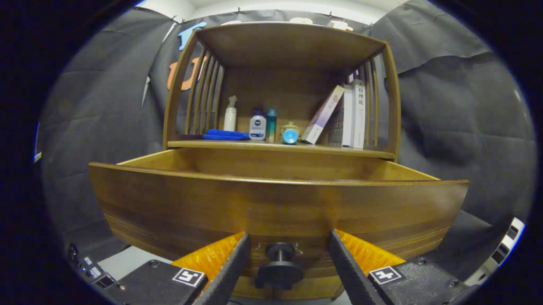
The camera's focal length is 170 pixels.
What's the z-distance of point (261, 53) from the camera? Reply in plain English. Answer: Depth: 20.3 inches.
Determine the distance from point (371, 160) to point (233, 217). Reply in plain English. Answer: 14.5 inches
How far is point (268, 131) from where the picture was taken? Reply in plain English. Answer: Roughly 26.1 inches.
In this image, is point (371, 160) over 20 inches away from the camera? Reply YES or NO. Answer: NO
